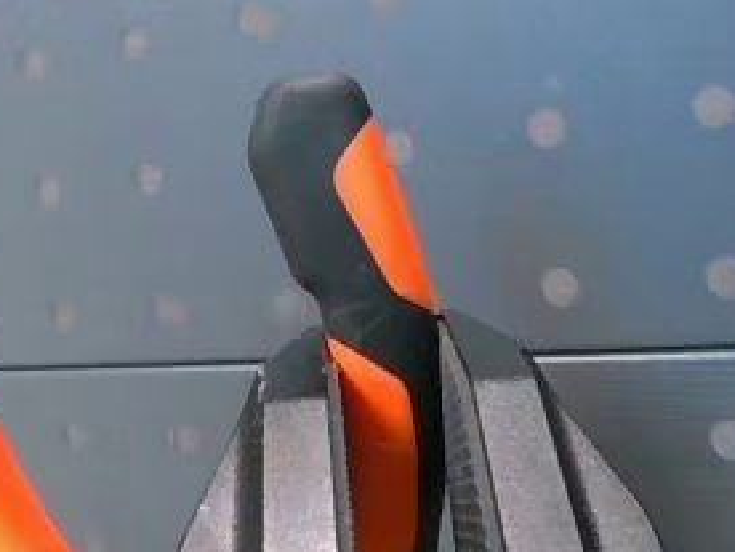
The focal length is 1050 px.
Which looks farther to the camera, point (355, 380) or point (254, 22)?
point (254, 22)

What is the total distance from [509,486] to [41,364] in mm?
125

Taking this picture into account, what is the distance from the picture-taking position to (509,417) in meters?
0.103

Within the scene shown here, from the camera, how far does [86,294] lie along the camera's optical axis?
0.617ft

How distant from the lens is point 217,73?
17.3cm

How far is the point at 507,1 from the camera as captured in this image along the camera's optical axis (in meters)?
0.151

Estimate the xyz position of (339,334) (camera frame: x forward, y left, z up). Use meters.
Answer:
(0.112, 0.003, -0.006)

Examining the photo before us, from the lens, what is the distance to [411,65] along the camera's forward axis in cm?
15.8

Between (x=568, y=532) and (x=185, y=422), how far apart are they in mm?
103

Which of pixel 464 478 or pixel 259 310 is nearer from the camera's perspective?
pixel 464 478

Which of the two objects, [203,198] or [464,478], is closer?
[464,478]

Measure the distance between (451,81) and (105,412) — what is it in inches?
3.42

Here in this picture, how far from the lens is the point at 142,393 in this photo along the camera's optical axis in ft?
0.606

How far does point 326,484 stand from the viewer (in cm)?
9.6

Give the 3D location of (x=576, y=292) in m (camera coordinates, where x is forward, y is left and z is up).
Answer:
(0.151, -0.030, -0.002)

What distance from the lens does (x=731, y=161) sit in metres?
0.140

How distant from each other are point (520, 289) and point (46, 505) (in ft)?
0.341

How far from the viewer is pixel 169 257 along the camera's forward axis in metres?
0.180

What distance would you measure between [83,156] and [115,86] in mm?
14

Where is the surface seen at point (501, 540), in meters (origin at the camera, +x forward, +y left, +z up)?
(0.090, -0.011, -0.023)

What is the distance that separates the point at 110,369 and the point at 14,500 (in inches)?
3.17
